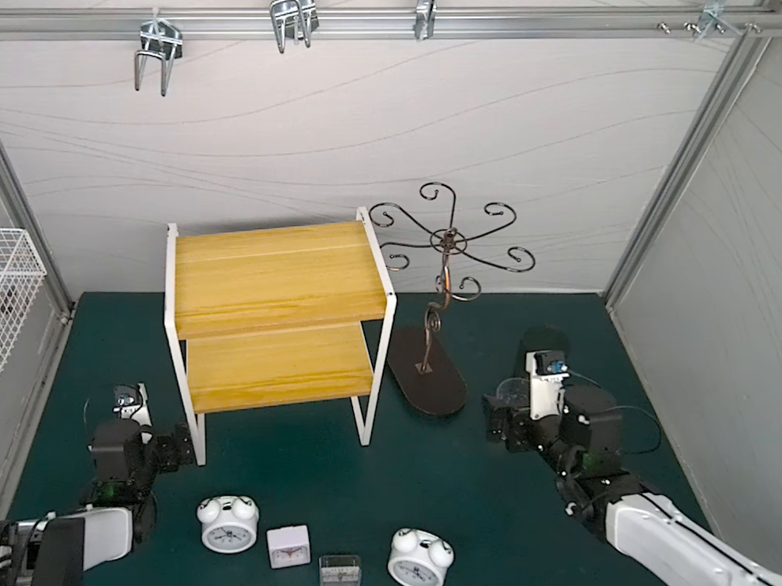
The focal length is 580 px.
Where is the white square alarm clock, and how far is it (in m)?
(290, 546), 0.842 m
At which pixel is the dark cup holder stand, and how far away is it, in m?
(433, 371), 1.096 m
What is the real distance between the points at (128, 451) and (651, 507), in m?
0.60
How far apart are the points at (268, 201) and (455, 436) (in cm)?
55.6
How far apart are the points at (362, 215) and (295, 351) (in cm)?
24.0
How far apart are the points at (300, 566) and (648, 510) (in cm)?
47.6
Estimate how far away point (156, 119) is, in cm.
96.5
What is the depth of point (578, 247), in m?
1.18
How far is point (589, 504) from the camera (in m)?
0.64
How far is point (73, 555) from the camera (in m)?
0.48
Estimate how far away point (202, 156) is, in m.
1.01
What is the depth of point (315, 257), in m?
0.83
